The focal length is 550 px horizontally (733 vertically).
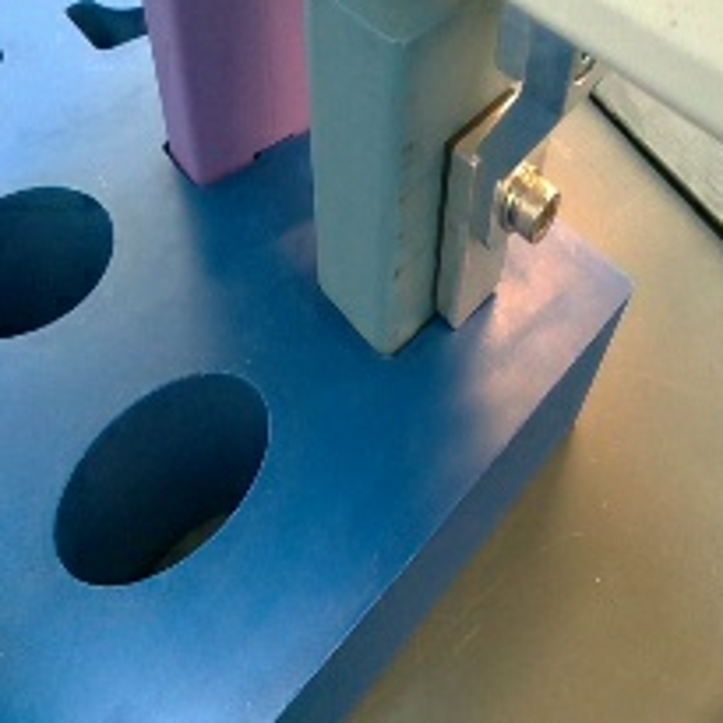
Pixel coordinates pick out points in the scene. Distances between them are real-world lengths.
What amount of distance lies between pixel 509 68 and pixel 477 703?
118 mm

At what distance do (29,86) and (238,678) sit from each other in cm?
17.0

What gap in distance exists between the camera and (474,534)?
0.153m

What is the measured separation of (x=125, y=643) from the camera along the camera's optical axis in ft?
0.351

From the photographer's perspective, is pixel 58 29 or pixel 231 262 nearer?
pixel 231 262

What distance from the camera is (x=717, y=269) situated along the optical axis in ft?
0.763

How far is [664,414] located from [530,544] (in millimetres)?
69

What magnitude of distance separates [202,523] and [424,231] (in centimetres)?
9.4

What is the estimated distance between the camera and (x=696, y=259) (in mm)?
235

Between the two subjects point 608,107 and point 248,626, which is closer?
point 248,626

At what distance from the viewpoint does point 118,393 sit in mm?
134

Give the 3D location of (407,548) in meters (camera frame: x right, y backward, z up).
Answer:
(0.010, -0.118, -0.030)

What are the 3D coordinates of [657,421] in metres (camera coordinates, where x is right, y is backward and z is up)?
(0.106, -0.192, -0.016)

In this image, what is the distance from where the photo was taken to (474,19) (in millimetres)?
106

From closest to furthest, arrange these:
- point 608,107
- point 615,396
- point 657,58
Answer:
1. point 657,58
2. point 615,396
3. point 608,107

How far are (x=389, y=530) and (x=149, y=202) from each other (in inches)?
4.06

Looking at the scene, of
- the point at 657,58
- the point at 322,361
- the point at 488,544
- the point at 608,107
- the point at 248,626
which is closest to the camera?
the point at 657,58

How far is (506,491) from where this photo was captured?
0.522 ft

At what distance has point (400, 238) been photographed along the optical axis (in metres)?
0.122

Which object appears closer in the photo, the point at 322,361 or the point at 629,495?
the point at 322,361

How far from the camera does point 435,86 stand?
0.351 feet

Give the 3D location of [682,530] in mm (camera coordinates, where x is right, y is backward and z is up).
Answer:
(103, -172, -41)

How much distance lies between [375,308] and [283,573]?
0.051 metres
